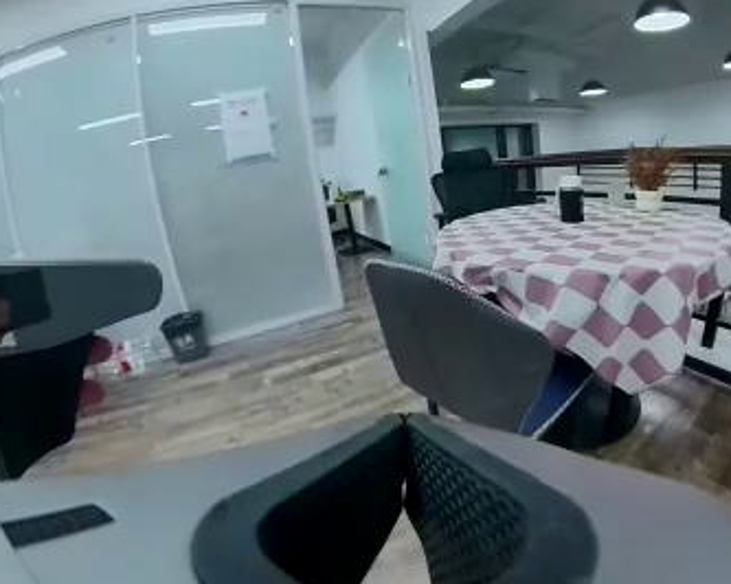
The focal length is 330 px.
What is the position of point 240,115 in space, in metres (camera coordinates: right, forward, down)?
(-0.873, 2.013, -1.163)

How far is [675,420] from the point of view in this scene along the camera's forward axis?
0.91 meters

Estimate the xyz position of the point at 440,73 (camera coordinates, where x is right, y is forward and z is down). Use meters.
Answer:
(1.192, 4.772, -3.675)

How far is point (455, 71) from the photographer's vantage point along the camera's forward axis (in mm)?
4770

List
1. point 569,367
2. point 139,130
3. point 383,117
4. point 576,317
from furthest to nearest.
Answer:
point 383,117 → point 139,130 → point 569,367 → point 576,317

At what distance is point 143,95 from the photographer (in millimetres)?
1770

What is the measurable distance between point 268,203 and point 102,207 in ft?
3.71

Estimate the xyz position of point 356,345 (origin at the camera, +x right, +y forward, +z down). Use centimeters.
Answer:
(-5.5, 204.4, 32.9)

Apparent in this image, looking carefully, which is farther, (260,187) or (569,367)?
(260,187)

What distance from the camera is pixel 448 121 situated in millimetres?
5719

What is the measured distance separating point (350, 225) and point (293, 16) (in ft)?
8.95

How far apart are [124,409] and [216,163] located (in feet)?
5.33

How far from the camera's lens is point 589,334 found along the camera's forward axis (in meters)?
0.61

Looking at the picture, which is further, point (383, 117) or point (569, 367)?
point (383, 117)

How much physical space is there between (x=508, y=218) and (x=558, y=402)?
0.73 metres

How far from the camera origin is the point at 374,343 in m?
2.03

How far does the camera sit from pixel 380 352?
1915mm

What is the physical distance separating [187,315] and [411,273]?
2115 mm

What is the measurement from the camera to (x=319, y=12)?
2033 mm

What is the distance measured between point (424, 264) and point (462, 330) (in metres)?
2.53

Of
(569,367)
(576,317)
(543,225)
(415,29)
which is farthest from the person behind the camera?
(415,29)

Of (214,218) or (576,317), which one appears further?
(214,218)

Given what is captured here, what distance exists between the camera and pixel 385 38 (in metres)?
2.47
